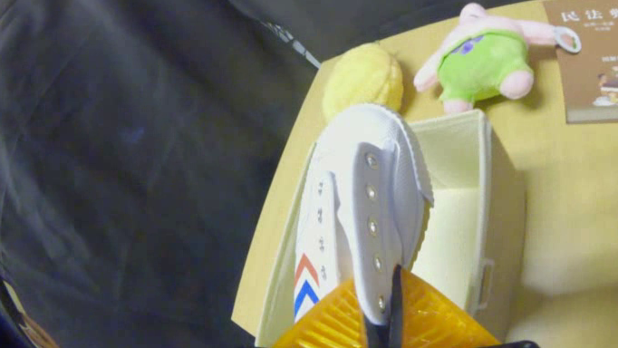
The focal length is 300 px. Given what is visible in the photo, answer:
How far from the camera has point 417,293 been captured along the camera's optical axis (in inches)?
4.36

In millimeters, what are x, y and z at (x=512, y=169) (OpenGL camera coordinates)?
(184, 3, -227)

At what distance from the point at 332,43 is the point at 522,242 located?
2.715 feet

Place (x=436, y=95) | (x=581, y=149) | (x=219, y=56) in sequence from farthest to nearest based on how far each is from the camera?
(x=219, y=56) → (x=436, y=95) → (x=581, y=149)

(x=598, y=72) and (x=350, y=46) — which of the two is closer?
(x=598, y=72)

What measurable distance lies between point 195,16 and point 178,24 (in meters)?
0.061

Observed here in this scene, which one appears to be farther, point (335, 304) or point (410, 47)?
point (410, 47)

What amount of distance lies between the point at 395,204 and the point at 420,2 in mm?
733

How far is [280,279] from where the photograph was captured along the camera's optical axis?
0.283m

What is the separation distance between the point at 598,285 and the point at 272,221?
59.1 centimetres

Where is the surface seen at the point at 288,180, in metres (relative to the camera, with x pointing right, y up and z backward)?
(-0.047, -0.018, -0.666)

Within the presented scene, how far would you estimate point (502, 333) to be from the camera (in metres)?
0.206

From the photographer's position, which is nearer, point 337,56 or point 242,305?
point 242,305

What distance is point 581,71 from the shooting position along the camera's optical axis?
23.1cm

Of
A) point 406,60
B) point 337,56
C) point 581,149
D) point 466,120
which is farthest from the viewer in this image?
point 337,56

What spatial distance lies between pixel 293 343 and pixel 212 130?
29.13 inches

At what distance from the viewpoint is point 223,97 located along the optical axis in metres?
0.776

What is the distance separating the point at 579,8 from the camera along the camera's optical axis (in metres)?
0.247

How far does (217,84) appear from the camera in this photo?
0.766 meters

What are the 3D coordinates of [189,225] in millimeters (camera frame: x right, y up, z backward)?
(-307, -146, -702)

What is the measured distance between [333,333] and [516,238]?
22.7 centimetres

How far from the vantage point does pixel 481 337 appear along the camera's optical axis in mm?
74

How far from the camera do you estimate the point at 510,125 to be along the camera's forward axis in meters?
0.326
